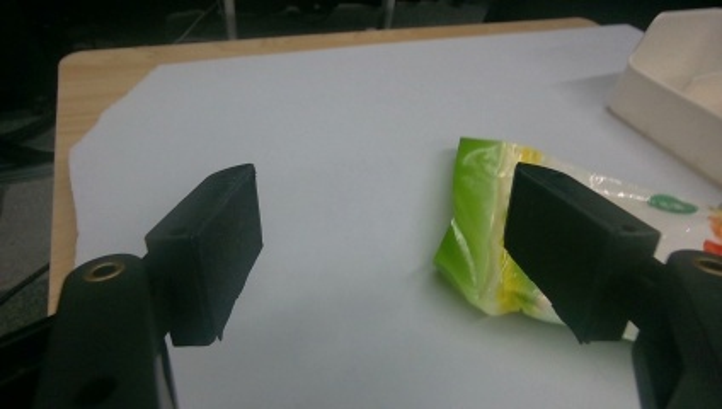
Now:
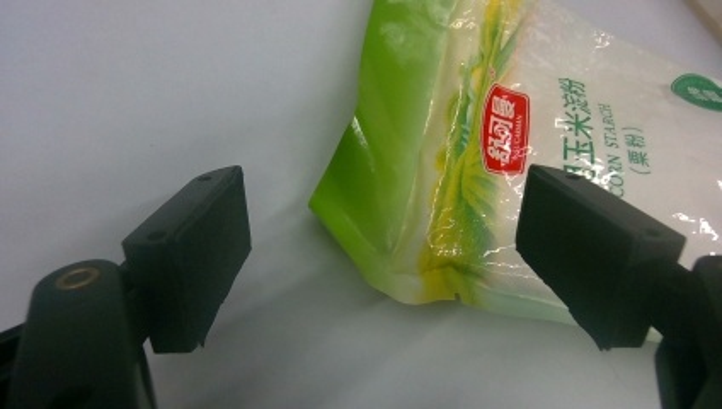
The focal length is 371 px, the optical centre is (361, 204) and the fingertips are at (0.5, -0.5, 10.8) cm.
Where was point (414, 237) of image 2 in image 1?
[495, 279]
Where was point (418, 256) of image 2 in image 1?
[495, 290]
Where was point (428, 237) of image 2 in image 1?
[500, 281]
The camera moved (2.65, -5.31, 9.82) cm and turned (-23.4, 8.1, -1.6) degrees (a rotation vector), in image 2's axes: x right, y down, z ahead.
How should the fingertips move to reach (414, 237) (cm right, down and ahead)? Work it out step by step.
Same point in image 1: (495, 279)
Lens distortion: small
With the camera's turn undone = (495, 279) rotated by (23.4, -8.1, 1.6) degrees = (438, 128)
Parallax in y = 128 − 237 = -109 px
Pixels from centre = 128 − 204 = -76 px
Depth = (focal length × move down − pixels from centre × move ahead) ÷ parallax = (371 × (-5.31) − (-76) × 9.82) ÷ (-109) = (-1970.01 − (-746.32)) ÷ (-109) = -1223.69 ÷ (-109) = 11.2 cm
Right of the camera = (x − centre x) × depth ÷ focal length = (414 − 361) × 11.2 ÷ 371 = 1.6 cm
Down from the camera = (y − centre y) × depth ÷ focal length = (237 − 204) × 11.2 ÷ 371 = 1.0 cm
Offset = (right, down, depth) − fingertips = (1.6, 1.0, 11.2) − (0.5, -0.5, 10.8) = (1.1, 1.5, 0.4) cm
Would the fingertips close on that exact spot? maybe
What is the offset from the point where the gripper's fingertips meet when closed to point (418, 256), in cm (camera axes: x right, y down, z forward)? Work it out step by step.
Same point in image 1: (495, 290)
Lens distortion: small
With the camera's turn undone = (495, 290) rotated by (23.4, -8.1, 1.6) degrees = (436, 139)
Parallax in y = 139 − 256 = -117 px
Pixels from centre = 139 − 204 = -65 px
Depth = (focal length × move down − pixels from centre × move ahead) ÷ parallax = (371 × (-5.31) − (-65) × 9.82) ÷ (-117) = (-1970.01 − (-638.3)) ÷ (-117) = -1331.71 ÷ (-117) = 11.4 cm
Right of the camera = (x − centre x) × depth ÷ focal length = (418 − 361) × 11.4 ÷ 371 = 1.8 cm
Down from the camera = (y − centre y) × depth ÷ focal length = (256 − 204) × 11.4 ÷ 371 = 1.6 cm
Offset = (right, down, depth) − fingertips = (1.8, 1.6, 11.4) − (0.5, -0.5, 10.8) = (1.3, 2.1, 0.6) cm
Would the fingertips close on that exact spot? no
